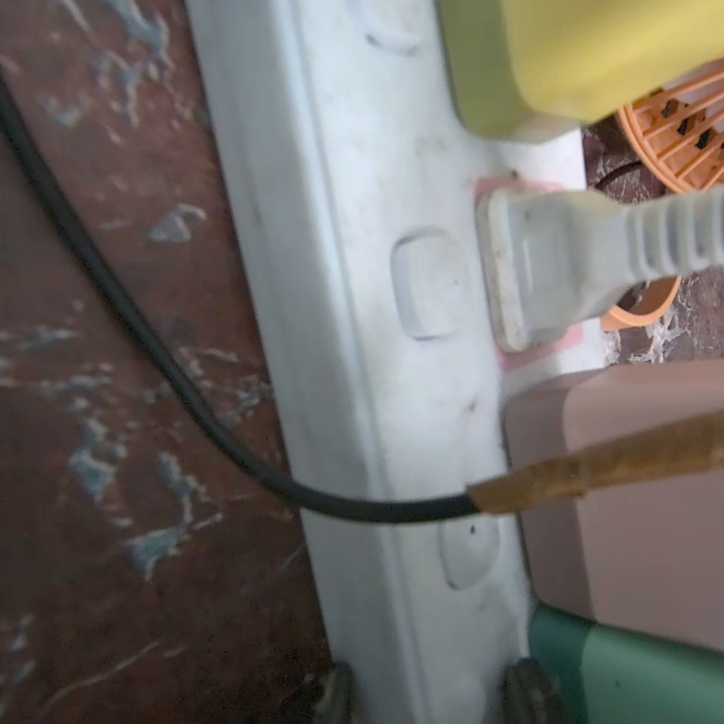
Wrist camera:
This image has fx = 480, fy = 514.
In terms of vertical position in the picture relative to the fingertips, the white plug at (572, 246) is further up.
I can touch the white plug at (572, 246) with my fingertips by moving 2.5 cm right, 7.4 cm up and 2.2 cm forward.
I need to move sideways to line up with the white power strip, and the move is 1.0 cm left.
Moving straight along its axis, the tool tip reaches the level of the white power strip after 1.8 cm.
